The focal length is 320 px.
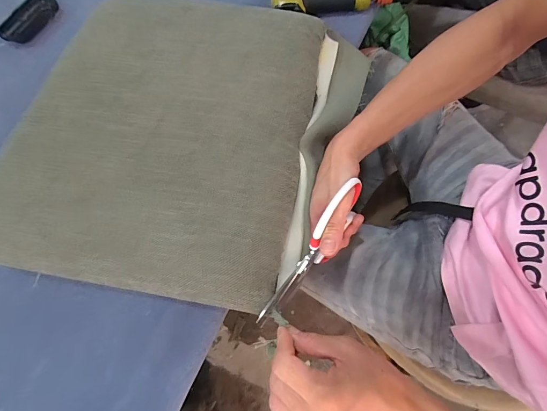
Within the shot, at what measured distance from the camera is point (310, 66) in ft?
1.513

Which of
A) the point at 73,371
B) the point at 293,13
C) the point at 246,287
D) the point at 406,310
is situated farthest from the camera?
the point at 293,13

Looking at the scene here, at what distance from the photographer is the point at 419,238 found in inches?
19.32

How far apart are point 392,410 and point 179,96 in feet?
1.378

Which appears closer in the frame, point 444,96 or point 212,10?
point 444,96

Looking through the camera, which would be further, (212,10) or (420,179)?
(420,179)

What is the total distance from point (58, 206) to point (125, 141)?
0.340 ft

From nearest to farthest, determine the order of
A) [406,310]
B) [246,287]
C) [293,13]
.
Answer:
[246,287]
[406,310]
[293,13]

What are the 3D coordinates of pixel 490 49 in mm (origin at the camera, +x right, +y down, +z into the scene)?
(252, -181, 350)

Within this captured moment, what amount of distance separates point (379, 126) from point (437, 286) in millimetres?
223

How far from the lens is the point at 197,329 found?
38.9 cm

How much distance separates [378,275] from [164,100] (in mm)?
381

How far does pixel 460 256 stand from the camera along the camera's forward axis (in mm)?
411

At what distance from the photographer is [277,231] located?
14.59 inches

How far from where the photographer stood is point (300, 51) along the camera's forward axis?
45.6 centimetres

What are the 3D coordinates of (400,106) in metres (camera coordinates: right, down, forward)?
(0.154, -0.120, 0.376)

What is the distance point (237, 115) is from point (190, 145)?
0.073 m

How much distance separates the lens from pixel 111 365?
1.257 ft

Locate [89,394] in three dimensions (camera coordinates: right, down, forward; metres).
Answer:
(-0.196, 0.201, 0.373)

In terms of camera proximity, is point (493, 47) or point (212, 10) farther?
point (212, 10)

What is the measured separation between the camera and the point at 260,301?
1.146 feet

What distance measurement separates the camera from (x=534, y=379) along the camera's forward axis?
0.987 ft

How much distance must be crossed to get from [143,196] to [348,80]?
0.342 metres
